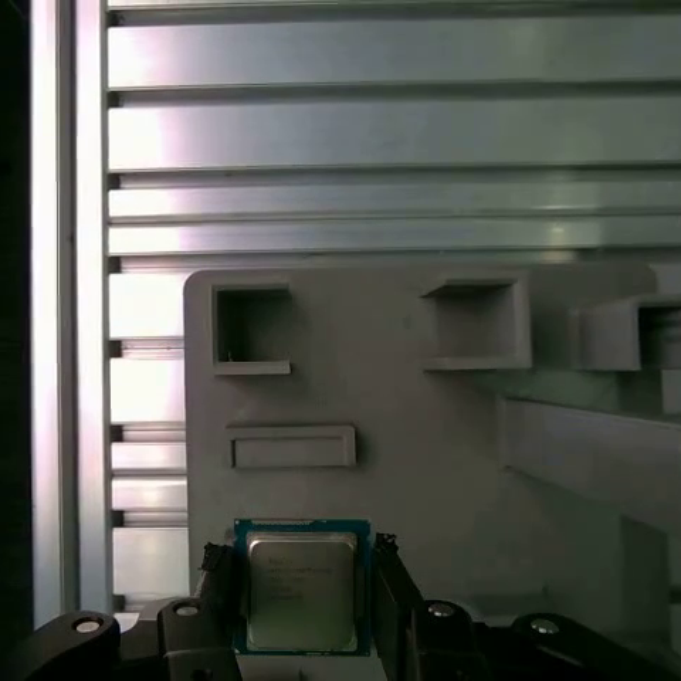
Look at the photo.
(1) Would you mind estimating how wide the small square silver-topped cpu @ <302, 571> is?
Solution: 28 millimetres.
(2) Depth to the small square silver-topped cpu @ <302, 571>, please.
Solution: 149 millimetres.
